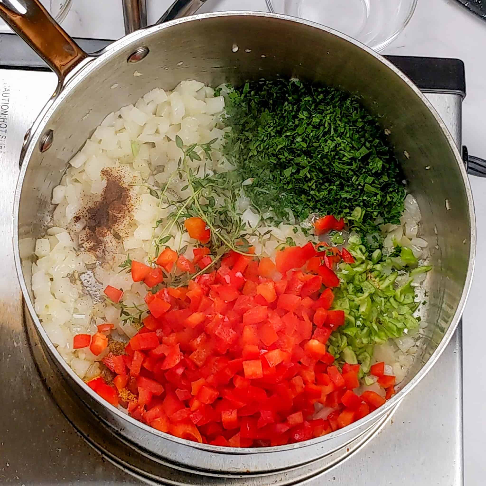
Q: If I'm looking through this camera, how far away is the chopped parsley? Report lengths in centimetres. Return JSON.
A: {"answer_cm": 44.8}
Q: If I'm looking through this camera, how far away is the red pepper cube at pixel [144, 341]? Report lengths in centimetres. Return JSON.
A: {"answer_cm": 41.1}
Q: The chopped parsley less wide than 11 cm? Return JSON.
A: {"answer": true}
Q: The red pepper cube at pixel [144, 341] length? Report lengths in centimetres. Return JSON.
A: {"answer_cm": 1.4}
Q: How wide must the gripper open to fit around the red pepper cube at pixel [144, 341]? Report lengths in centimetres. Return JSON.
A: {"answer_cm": 0.8}
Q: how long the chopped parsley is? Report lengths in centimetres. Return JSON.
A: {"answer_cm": 11.1}
